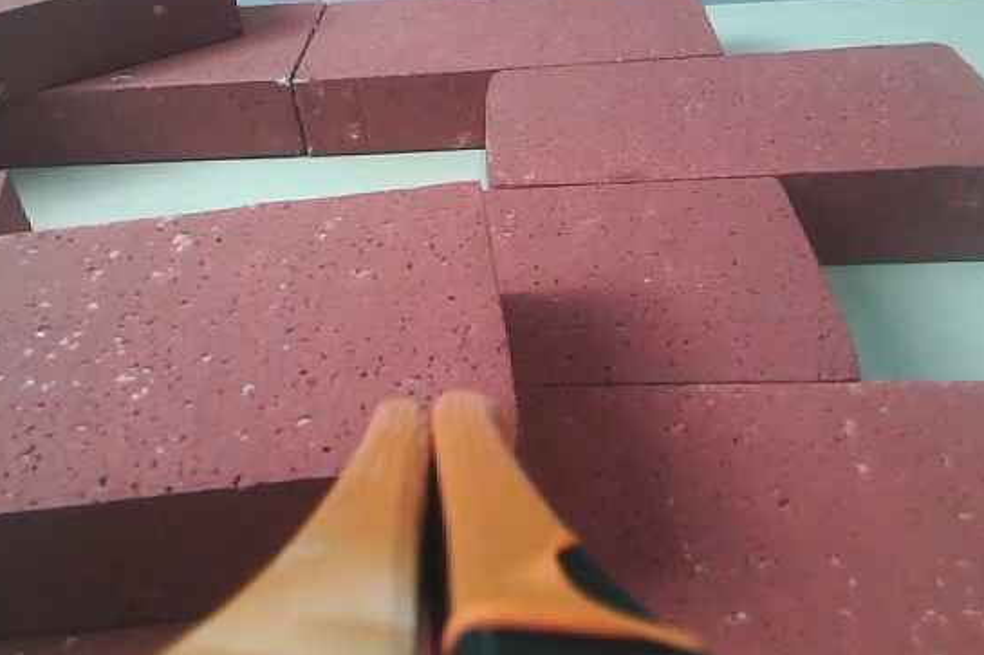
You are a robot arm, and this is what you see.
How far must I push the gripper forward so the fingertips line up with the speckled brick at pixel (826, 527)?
3.8 inches
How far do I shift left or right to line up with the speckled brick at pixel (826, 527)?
right by 4.2 inches
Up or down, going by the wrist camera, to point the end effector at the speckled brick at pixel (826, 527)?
down
